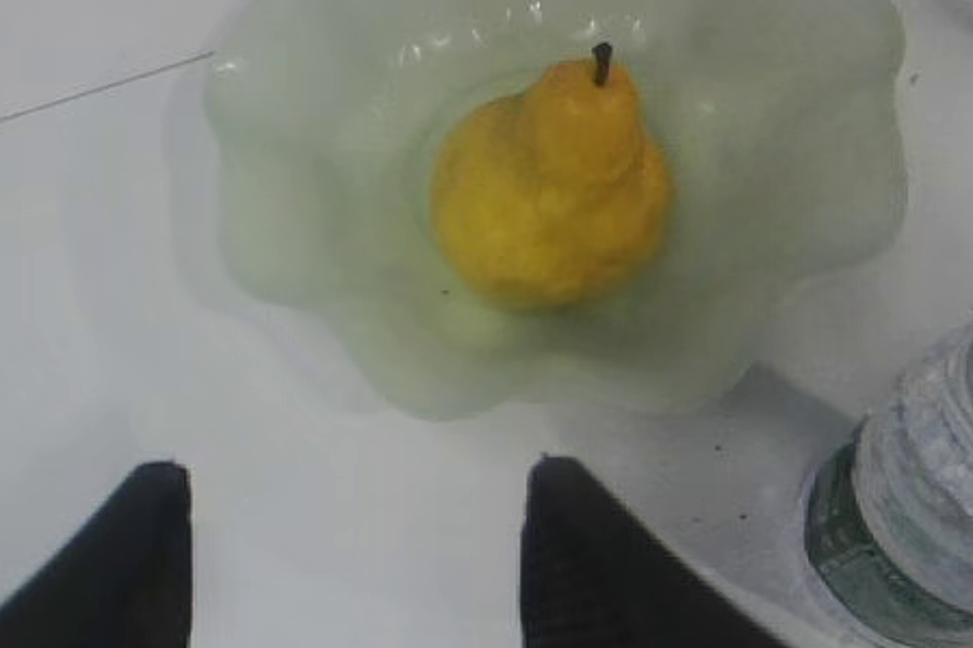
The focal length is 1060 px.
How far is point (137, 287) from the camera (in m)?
0.401
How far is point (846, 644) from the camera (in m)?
0.304
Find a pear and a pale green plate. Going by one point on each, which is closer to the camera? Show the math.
Pear: at (551, 185), depth ≈ 31.0 cm
Pale green plate: at (293, 204), depth ≈ 36.5 cm
Depths: 31.0 < 36.5
Closer to the camera: pear
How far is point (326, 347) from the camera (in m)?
0.374
